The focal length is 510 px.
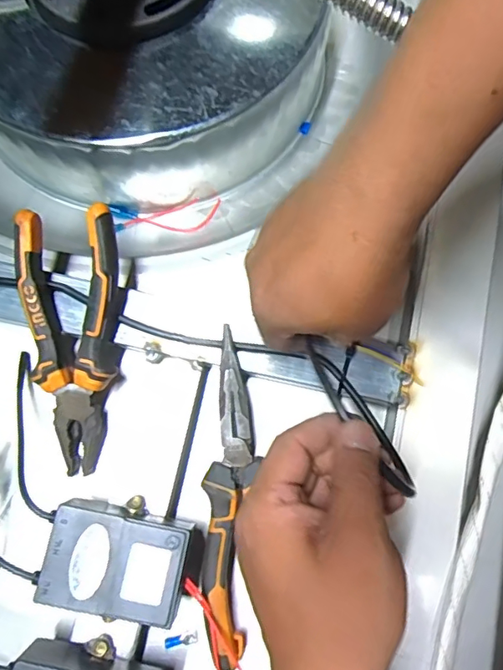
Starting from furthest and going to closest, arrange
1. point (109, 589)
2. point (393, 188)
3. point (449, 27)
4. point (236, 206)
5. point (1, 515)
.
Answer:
point (236, 206) → point (1, 515) → point (109, 589) → point (393, 188) → point (449, 27)

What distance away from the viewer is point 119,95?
361 millimetres

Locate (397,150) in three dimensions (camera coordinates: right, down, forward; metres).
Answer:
(0.055, -0.070, 0.192)

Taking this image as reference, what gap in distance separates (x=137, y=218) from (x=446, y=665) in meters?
0.39

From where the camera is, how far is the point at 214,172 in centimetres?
41.5

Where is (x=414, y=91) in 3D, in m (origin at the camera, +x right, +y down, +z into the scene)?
(0.058, -0.086, 0.180)

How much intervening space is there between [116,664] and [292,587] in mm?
154

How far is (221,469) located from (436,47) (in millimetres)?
248

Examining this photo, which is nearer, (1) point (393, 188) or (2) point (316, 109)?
(1) point (393, 188)

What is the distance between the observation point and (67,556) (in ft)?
0.94

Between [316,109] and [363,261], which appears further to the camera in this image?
[316,109]

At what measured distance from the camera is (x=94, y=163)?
1.254ft

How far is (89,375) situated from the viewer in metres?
0.33

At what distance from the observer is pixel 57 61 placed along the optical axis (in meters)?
0.37

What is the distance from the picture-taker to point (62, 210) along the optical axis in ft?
1.45

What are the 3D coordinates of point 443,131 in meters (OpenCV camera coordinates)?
(0.069, -0.074, 0.184)

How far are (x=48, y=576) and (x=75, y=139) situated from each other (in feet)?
0.93

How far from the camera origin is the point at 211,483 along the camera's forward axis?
315 millimetres

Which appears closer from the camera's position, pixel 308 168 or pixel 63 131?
pixel 63 131

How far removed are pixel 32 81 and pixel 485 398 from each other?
42.4cm

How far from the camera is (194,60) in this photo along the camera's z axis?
371 mm

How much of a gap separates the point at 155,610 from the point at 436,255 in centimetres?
28.5

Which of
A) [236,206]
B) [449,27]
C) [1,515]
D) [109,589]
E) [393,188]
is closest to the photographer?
[449,27]
